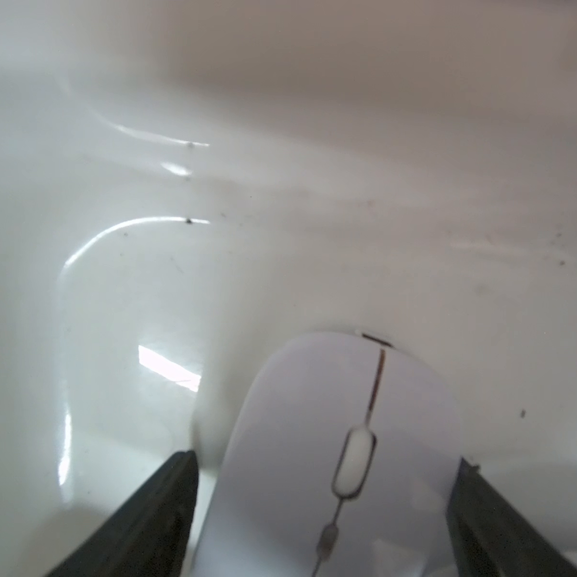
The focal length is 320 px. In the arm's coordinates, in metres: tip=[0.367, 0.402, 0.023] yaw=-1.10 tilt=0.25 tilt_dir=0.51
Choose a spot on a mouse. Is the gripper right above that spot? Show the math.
Mouse: pixel (315, 389)
Where the gripper would land: (320, 468)
Offset right in the image ≈ -0.002 m
Offset up in the image ≈ 0.028 m
Image right, in the arm's axes = (cos(yaw), sin(yaw)) = (cos(-1.10), sin(-1.10)) = (0.454, -0.891)
Image up, in the arm's axes = (-sin(yaw), cos(yaw)) = (0.891, 0.454)
Move = offset right × image right + offset up × image up = -0.002 × (0.454, -0.891) + 0.028 × (0.891, 0.454) = (0.024, 0.014) m
Goal = tip + move = (0.367, 0.402) + (0.024, 0.014) = (0.391, 0.416) m
Length of the move = √(0.024² + 0.014²) = 0.028 m
Lined up (within 0.02 m)? 0.028 ≥ 0.02, so no
